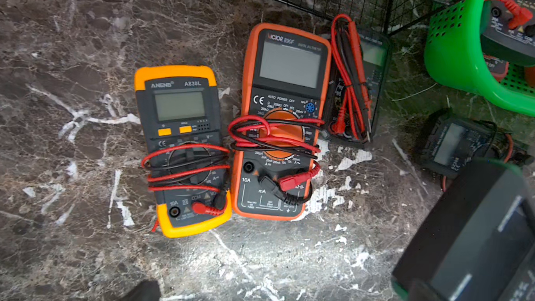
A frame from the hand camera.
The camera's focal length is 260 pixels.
How wide is the orange multimeter at column 279, row 122, for grasping purposes?
=> 7.9 cm
How far apart are the green basket at column 461, row 59 and the orange multimeter at column 279, row 122 in real space, point to point?
=> 17.6 cm
How much distance separates the camera from the yellow multimeter at column 186, row 161?
=> 22.3 cm
